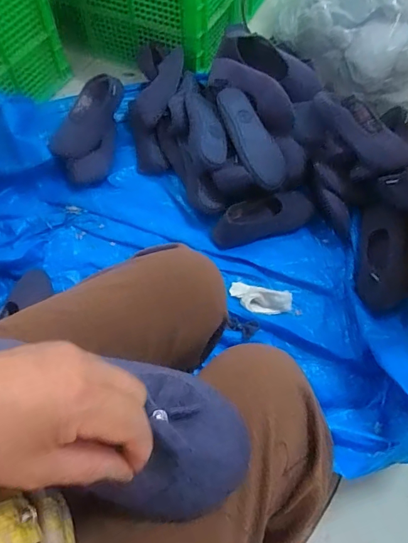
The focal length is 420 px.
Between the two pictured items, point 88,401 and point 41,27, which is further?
point 41,27

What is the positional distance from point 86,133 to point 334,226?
0.646 m

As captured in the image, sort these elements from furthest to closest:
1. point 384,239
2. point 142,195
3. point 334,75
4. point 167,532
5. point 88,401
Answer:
point 334,75 > point 142,195 > point 384,239 > point 167,532 > point 88,401

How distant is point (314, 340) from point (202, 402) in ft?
2.025

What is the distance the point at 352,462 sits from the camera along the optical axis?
60.9 centimetres

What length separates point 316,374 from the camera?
81.9 centimetres

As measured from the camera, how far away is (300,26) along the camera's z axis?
3.964ft

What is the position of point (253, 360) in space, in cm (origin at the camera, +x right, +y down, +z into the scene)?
(4.4, 7.9, 37.1)

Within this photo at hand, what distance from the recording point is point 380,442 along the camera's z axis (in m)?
0.641

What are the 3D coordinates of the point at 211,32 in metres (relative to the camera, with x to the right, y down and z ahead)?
(0.023, -0.711, 1.250)

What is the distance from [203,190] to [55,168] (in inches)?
14.81

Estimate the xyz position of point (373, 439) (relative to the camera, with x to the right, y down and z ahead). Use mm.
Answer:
(260, 259, 645)

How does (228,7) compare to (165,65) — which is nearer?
(165,65)

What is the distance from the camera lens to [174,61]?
1065 mm

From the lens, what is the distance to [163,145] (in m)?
1.079

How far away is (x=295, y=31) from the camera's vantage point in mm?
1227

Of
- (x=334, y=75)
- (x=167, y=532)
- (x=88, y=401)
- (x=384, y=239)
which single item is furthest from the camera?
(x=334, y=75)

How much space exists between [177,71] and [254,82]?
0.219m

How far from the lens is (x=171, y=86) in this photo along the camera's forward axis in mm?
1062

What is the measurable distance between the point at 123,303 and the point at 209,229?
2.095ft

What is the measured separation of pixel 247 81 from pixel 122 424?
0.919m

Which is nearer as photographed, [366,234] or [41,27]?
[366,234]

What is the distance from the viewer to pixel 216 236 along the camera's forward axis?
3.211 ft
